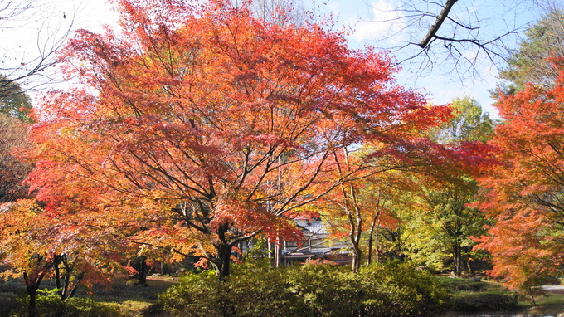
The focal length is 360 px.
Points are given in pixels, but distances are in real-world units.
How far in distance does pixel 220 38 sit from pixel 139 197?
3.81 metres

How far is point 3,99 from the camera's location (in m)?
24.8

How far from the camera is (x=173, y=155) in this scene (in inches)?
301

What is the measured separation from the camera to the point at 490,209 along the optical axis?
13805mm

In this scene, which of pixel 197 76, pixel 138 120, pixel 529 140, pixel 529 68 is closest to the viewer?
pixel 138 120

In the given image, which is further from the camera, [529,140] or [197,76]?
[529,140]

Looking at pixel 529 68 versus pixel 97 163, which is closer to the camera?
pixel 97 163

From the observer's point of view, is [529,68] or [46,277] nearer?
[46,277]

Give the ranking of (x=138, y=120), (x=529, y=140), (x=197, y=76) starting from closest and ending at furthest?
(x=138, y=120) < (x=197, y=76) < (x=529, y=140)

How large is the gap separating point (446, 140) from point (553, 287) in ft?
33.0

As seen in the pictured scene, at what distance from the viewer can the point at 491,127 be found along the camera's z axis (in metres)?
24.6

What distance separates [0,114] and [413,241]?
24125mm

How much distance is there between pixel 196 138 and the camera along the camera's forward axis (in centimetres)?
742

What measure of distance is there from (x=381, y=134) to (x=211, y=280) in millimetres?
4567

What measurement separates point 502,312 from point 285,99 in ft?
35.6

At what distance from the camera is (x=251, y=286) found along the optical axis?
683 centimetres

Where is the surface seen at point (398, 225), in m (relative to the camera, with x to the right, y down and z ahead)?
(6.54, 3.75, 19.95)

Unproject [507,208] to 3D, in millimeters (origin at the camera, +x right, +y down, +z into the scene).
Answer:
(8247, 1838, 13016)

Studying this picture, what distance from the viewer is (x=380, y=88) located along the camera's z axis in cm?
794

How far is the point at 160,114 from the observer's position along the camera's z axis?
7250mm

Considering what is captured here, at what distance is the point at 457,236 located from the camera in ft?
66.6

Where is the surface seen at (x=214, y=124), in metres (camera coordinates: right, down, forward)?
(-1.45, -0.72, 7.60)

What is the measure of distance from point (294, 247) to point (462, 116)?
17.3 meters
